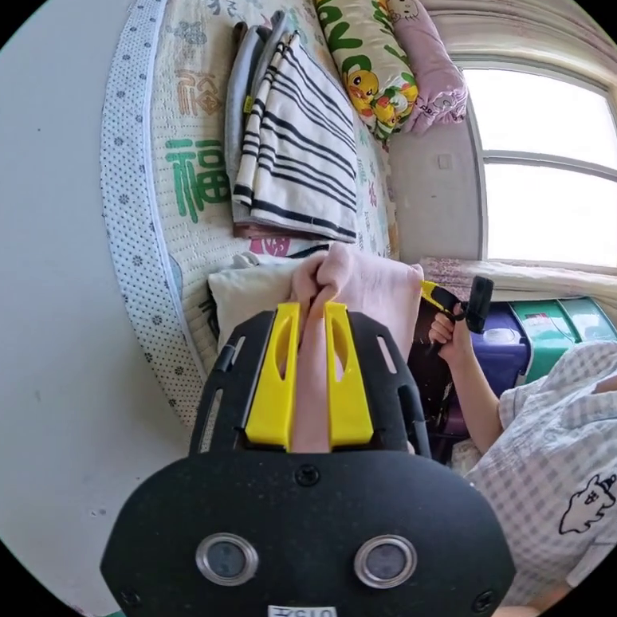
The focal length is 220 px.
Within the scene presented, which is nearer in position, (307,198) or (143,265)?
(143,265)

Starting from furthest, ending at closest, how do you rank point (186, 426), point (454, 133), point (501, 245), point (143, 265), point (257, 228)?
1. point (501, 245)
2. point (454, 133)
3. point (257, 228)
4. point (186, 426)
5. point (143, 265)

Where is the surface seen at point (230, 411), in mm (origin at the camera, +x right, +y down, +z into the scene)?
(-26, 34, 68)

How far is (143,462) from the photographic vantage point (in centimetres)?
17.9

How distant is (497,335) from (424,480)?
1213mm

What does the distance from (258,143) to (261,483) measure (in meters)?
0.341

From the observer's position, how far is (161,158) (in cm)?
18.5

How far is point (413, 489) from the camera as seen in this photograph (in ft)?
0.136

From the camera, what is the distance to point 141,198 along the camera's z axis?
0.578ft

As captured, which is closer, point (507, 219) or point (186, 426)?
point (186, 426)

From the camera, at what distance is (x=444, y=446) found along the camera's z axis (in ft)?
3.126

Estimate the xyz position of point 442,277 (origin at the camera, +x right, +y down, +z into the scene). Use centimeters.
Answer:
(79.1, -17.7, 117.4)

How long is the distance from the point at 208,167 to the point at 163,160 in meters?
0.065

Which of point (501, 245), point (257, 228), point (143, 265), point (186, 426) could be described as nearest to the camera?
point (143, 265)

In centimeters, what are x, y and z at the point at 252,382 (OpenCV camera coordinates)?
(-2.1, 2.7, 7.8)

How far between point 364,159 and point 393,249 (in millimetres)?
586

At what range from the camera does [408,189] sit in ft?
3.937

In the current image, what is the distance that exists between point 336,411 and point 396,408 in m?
0.020

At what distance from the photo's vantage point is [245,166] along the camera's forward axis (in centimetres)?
24.1

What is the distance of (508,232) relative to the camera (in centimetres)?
112.9

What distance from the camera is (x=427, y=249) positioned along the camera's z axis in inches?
51.08

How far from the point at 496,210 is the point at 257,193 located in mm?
1702
